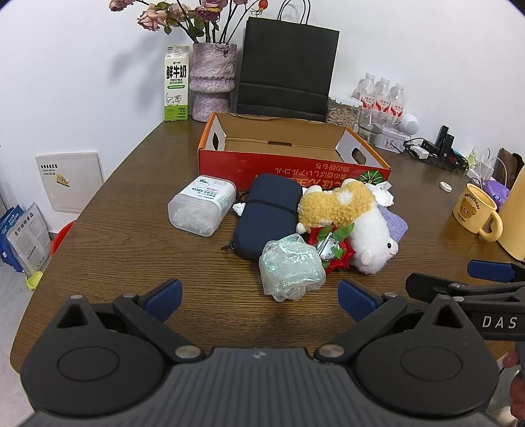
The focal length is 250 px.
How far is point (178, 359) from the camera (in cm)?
5.5
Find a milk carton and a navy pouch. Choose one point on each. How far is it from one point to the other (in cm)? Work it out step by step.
Milk carton: pixel (177, 56), depth ≈ 55.3 cm
Navy pouch: pixel (268, 217), depth ≈ 29.8 cm
Offset in the image plane ≈ 51.8 cm
Depth offset = 55.3 − 29.8 = 25.5 cm
Distance = √(offset in the image plane² + depth offset²) = √(51.8² + 25.5²) = 57.7 cm
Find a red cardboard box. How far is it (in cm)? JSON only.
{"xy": [263, 144], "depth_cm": 56.4}
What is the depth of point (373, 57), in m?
0.619
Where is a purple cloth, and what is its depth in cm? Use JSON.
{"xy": [396, 224], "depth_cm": 32.4}
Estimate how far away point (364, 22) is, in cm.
54.0
